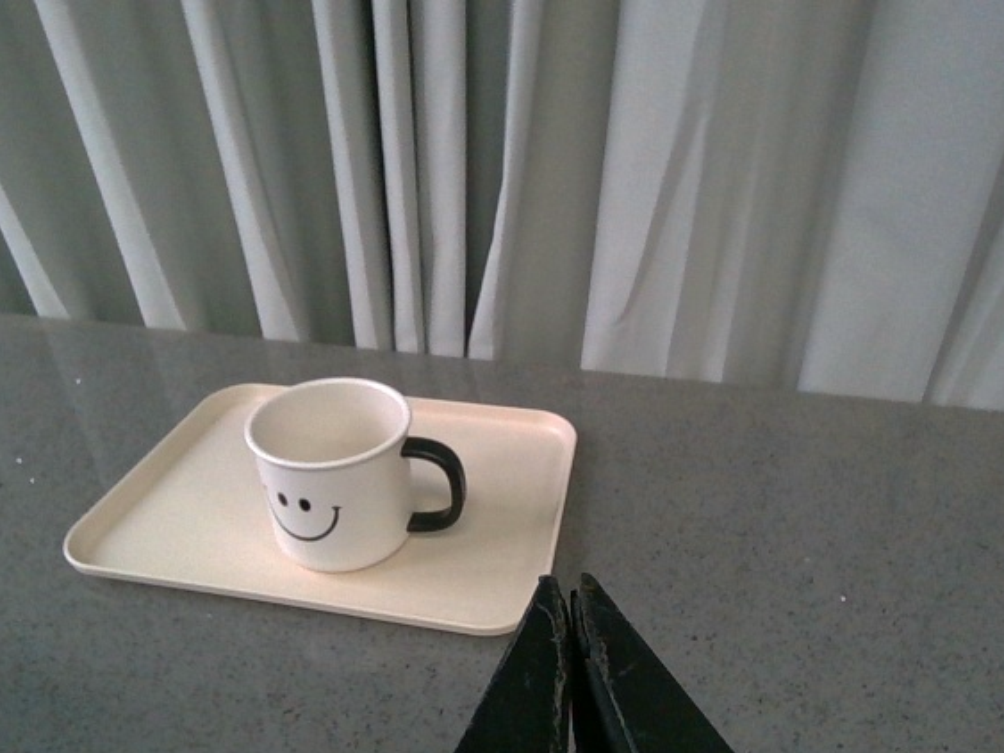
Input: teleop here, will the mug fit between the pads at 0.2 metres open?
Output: Yes
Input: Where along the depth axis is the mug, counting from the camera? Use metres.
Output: About 0.467 metres
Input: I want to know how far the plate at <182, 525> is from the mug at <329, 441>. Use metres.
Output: About 0.114 metres
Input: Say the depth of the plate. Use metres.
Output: About 0.471 metres
